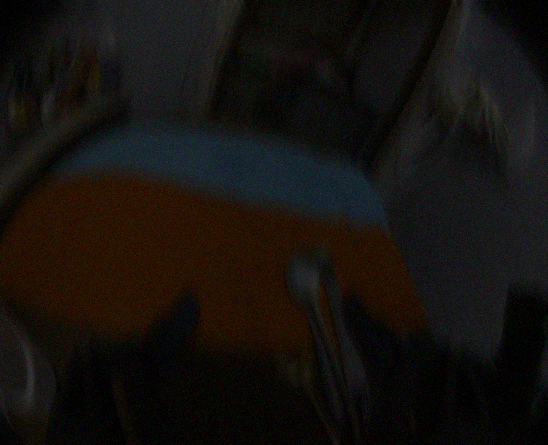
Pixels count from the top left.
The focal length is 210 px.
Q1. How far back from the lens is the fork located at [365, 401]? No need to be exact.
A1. about 11 cm

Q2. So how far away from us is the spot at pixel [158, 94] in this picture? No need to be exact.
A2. about 45 cm

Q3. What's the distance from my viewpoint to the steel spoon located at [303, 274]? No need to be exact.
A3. about 17 cm

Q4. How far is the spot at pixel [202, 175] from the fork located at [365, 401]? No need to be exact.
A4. about 27 cm

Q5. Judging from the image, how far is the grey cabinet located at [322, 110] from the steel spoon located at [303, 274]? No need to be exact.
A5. about 97 cm

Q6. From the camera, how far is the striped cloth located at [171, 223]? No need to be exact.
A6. about 17 cm

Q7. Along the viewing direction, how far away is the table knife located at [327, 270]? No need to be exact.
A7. about 20 cm

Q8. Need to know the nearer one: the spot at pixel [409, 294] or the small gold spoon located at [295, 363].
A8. the small gold spoon located at [295, 363]

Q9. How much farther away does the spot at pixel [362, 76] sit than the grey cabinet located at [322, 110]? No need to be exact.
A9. about 23 cm

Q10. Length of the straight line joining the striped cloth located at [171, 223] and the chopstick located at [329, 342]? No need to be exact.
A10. about 16 cm

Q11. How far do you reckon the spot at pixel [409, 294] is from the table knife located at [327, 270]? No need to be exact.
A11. about 13 cm

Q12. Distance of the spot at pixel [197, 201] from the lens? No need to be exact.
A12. about 19 cm

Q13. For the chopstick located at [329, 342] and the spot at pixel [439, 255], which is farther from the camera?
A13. the spot at pixel [439, 255]

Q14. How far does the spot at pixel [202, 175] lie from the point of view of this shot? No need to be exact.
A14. about 22 cm

